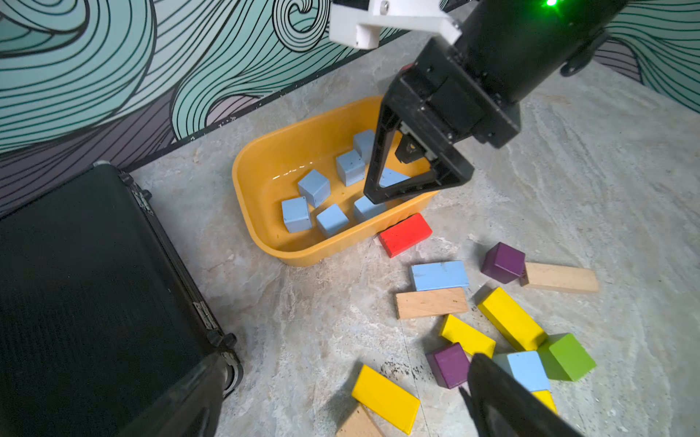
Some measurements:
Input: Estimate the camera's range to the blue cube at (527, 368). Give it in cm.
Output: ~22.6 cm
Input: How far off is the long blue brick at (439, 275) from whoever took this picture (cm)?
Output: ~28.1 cm
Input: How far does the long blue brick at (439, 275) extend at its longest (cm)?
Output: ~6.4 cm
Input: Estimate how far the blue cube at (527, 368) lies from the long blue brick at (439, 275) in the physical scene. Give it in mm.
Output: ~107 mm
